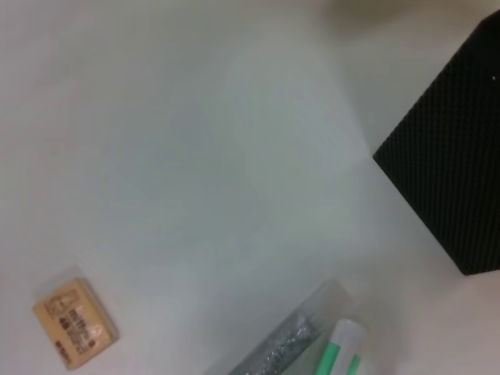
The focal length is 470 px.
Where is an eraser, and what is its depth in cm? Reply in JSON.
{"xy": [79, 328], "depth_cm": 20.2}
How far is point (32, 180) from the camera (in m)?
0.23
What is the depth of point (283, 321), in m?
0.21
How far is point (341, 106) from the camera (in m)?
0.24
